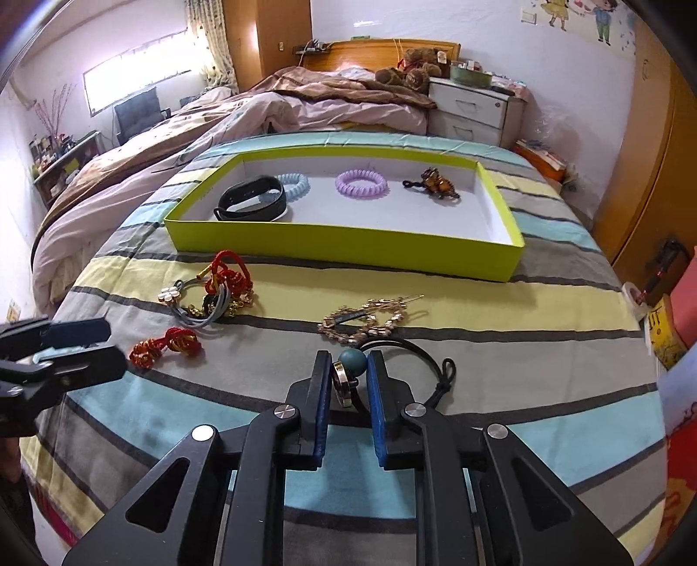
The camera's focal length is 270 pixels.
From the viewpoint of this photo, the blue coil at pixel (296, 183) is 10.5 inches away.
The extra depth of the white nightstand at pixel (471, 113) over the lime-green tray at pixel (348, 248) is 29.4 inches.
The distance between the lens and the striped tablecloth at pixel (479, 314) is 6.1 inches.
